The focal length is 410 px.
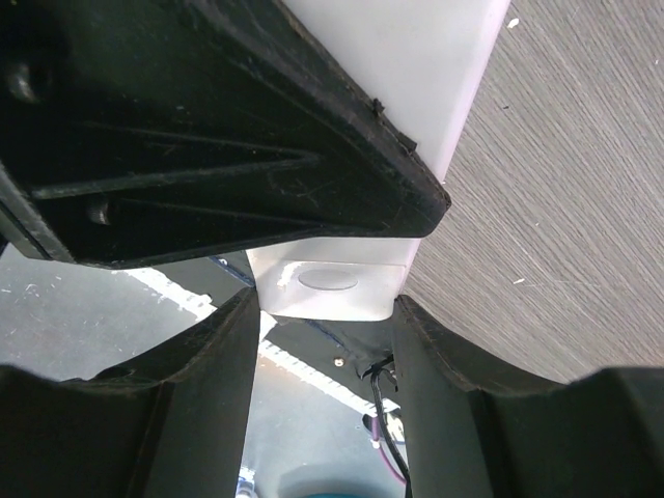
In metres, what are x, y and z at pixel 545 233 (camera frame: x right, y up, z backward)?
(0.150, 0.011, -0.287)

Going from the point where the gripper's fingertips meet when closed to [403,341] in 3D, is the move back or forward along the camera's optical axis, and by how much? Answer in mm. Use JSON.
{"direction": "back", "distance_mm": 35}

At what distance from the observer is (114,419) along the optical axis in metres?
0.050

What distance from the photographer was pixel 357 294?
0.132m

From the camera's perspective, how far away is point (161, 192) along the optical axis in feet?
0.264

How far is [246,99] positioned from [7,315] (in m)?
0.442

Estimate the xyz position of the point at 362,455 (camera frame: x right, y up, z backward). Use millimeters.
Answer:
(36, -259, -505)

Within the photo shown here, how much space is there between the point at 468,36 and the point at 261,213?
5.1cm

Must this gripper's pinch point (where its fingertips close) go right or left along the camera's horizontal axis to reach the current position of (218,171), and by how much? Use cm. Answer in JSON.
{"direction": "left", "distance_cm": 1.7}

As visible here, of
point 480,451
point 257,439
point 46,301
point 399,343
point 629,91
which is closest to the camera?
point 480,451

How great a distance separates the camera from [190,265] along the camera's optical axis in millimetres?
325

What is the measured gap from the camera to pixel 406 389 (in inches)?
4.26

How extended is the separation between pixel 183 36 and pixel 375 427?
1.538ft

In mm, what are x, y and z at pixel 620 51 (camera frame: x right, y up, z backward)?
(152, 105, -213)

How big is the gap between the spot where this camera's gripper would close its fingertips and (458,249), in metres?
0.180

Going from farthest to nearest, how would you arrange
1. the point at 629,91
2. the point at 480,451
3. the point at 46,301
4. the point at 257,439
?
the point at 257,439 → the point at 46,301 → the point at 629,91 → the point at 480,451

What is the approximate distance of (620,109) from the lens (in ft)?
0.757

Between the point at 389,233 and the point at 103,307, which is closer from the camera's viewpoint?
the point at 389,233

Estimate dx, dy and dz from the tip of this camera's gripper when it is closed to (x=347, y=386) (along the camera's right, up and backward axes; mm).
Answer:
(16, -122, -264)

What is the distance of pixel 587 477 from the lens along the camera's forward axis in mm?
38

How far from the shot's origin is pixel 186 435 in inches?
2.69

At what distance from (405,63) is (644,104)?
9.34 inches

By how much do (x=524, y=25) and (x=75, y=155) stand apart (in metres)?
0.225

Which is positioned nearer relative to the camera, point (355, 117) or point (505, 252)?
point (355, 117)

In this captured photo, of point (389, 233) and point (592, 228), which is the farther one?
point (592, 228)

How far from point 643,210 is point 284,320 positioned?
27.9cm

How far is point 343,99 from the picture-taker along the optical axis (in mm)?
64
